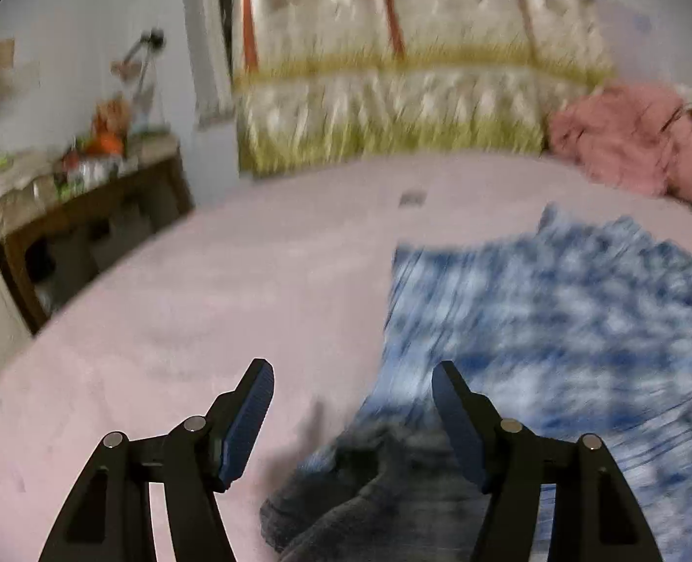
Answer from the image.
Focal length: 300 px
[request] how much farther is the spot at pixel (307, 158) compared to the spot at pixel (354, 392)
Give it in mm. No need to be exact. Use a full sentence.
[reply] The depth gap between the spot at pixel (354, 392) and the farther spot at pixel (307, 158) is 814 mm.
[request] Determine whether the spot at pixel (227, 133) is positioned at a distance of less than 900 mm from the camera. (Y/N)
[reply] N
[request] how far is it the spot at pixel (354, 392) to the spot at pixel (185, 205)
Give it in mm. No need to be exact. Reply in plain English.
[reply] Straight-line distance, the spot at pixel (354, 392) to the spot at pixel (185, 205): 1379 mm.
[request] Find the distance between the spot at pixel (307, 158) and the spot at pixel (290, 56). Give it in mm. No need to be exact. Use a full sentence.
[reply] Going straight from the spot at pixel (307, 158) to the spot at pixel (290, 56) covers 392 mm.
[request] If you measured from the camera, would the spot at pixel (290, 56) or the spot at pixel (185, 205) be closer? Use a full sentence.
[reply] Of the spot at pixel (290, 56) and the spot at pixel (185, 205), the lower depth value goes to the spot at pixel (290, 56).
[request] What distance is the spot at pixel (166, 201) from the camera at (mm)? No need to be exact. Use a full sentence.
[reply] From the viewpoint of this photo, the spot at pixel (166, 201) is 1199 mm away.
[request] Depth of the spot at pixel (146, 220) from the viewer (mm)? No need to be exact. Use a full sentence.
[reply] The spot at pixel (146, 220) is at a depth of 1230 mm.
